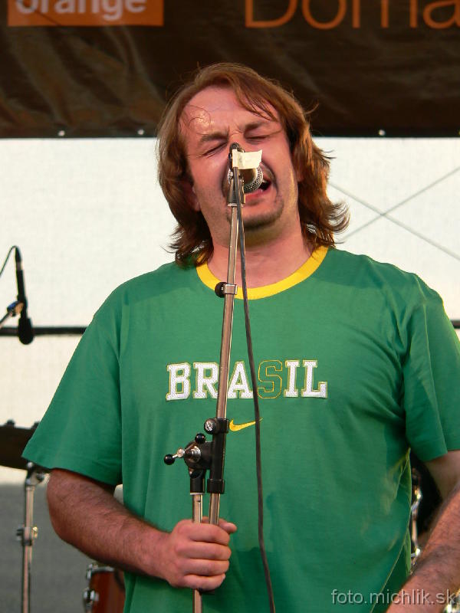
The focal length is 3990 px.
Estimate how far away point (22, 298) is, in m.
10.778
